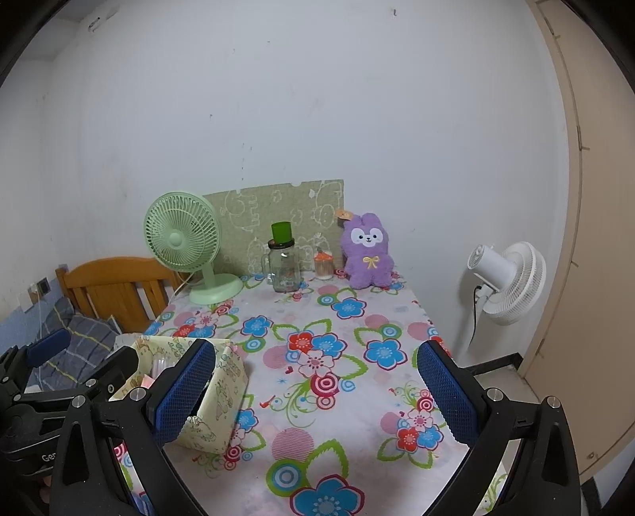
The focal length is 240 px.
- Looking at this photo, what's the depth of the spot at (172, 93)?
- 540 millimeters
- How far back from the lens is the spot at (389, 202)?
- 706 millimeters
- the depth at the white fan at (506, 282)?
- 588 millimeters
